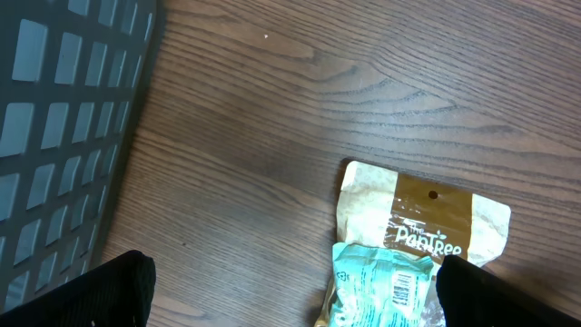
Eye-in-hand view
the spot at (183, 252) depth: 30 cm
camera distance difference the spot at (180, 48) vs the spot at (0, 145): 14 cm
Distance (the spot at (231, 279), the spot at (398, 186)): 19 cm
